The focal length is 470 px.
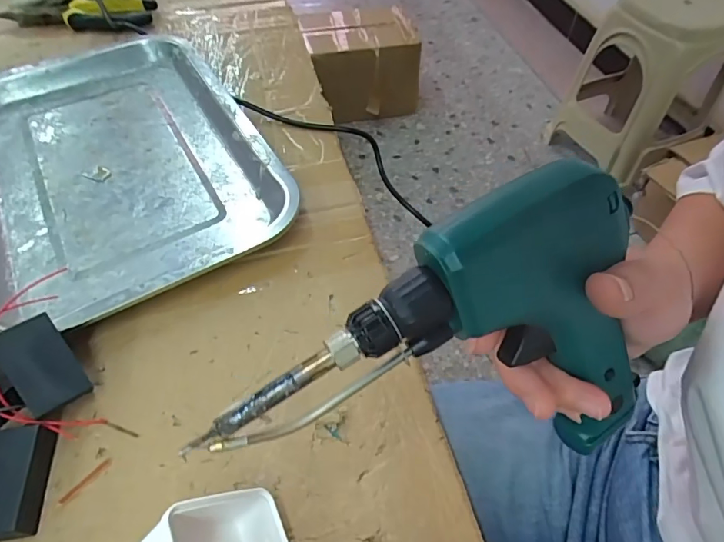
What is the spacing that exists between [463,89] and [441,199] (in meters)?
0.692

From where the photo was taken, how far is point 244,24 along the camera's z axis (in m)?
0.521

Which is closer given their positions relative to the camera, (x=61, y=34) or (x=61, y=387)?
(x=61, y=387)

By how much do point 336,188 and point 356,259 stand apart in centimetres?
7.1

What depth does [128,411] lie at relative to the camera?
0.849 feet

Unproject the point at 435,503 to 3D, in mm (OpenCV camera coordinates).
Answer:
(36, 112, 228)

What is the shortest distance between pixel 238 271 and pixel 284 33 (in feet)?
1.032

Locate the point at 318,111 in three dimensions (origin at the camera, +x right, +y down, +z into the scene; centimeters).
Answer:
(-3.9, -14.2, 41.9)

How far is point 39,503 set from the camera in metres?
0.227

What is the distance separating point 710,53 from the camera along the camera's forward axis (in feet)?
3.917

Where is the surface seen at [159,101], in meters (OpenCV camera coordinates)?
(-0.183, -0.154, 0.431)

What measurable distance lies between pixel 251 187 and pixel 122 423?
0.181 m

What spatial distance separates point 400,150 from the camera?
167.5 cm

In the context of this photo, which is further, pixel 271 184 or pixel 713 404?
pixel 271 184

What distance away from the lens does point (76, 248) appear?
0.326m

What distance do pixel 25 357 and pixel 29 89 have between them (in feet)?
1.037

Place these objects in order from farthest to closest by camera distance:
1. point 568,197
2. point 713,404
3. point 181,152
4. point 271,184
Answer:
point 181,152
point 271,184
point 713,404
point 568,197

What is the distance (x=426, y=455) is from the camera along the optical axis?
242 millimetres

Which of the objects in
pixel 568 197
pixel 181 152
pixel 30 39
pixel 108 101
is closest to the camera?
pixel 568 197

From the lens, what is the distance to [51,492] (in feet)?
0.771

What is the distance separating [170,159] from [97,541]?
0.879 ft

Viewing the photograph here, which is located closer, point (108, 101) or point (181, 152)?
point (181, 152)

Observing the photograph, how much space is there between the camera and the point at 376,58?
1606mm
